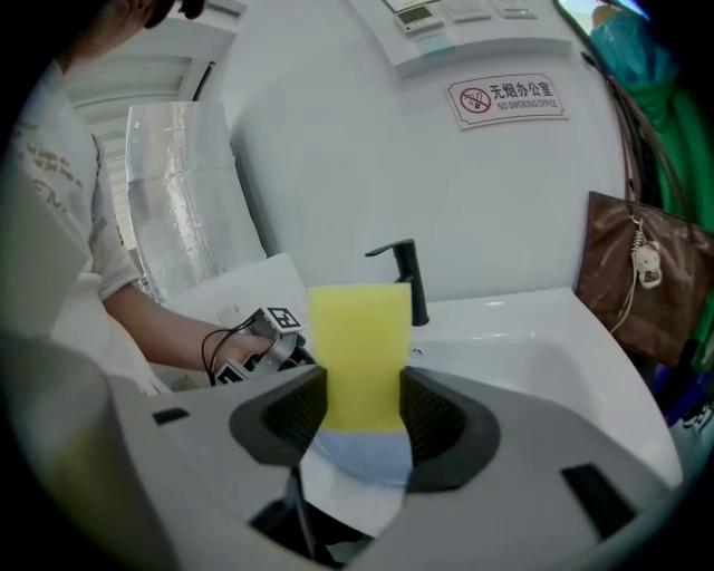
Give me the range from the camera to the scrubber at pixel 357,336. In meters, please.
0.102 meters
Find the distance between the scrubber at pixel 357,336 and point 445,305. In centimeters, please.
33.5 centimeters
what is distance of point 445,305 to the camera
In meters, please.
0.370 meters
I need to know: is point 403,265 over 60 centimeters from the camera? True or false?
false
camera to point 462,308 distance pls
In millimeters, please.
339 millimeters
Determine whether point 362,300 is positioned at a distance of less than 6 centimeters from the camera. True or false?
false
